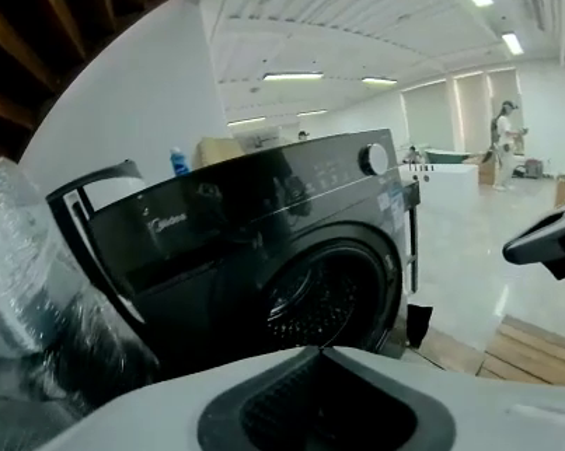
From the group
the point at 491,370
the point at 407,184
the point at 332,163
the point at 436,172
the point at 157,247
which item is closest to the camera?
the point at 157,247

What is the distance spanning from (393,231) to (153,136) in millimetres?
1663

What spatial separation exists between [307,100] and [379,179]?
6.227m

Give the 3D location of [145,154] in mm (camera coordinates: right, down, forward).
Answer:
(-988, -508, 1405)

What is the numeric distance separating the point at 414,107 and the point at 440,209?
4.086m

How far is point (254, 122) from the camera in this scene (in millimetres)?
5993

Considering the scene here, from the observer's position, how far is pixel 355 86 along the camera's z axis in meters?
4.963

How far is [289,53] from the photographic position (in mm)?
3224

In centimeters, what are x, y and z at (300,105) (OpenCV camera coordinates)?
(43.1, -344.3, 569.8)

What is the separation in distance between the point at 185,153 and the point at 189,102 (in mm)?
394

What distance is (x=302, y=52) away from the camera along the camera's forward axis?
3.252 m

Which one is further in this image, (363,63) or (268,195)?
(363,63)

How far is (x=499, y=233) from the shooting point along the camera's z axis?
173.6 centimetres

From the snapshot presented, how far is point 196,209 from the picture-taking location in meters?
0.287

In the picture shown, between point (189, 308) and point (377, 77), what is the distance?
6599mm

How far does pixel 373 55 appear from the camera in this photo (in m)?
3.552

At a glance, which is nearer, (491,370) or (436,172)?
(491,370)

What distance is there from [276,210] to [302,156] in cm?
9.7

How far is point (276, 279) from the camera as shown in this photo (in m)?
0.357

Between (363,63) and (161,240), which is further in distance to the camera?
(363,63)

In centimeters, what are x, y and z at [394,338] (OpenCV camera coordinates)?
(41.1, 42.6, 65.6)

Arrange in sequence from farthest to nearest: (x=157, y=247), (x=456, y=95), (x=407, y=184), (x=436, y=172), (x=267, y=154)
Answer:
(x=456, y=95) → (x=436, y=172) → (x=407, y=184) → (x=267, y=154) → (x=157, y=247)

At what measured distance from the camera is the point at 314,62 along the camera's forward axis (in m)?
3.697
